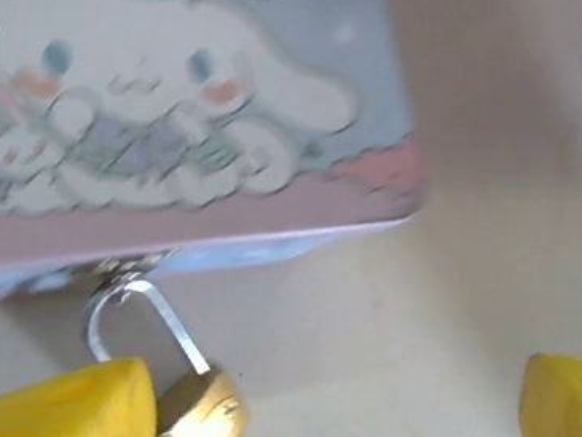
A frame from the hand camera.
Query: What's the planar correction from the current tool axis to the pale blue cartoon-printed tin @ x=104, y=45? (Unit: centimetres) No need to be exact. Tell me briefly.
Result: It's 6 cm to the left and 3 cm up.
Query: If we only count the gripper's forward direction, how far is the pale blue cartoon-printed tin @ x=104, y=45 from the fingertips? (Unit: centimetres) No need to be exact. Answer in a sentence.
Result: The remaining forward travel before the fingers are even with the pale blue cartoon-printed tin @ x=104, y=45 is 8 cm.
